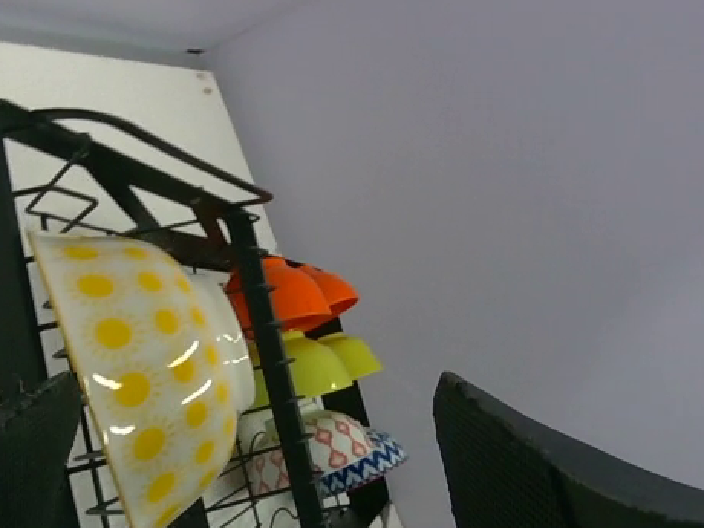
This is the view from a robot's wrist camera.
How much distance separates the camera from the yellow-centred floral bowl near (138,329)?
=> 16.9 centimeters.
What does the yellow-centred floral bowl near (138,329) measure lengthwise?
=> 8.7 centimeters.
